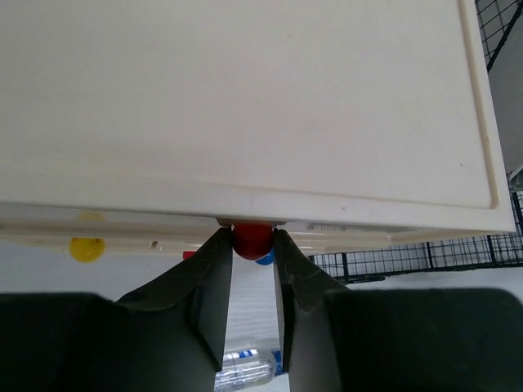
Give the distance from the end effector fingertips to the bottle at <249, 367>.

229 mm

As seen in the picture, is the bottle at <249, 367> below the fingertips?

yes

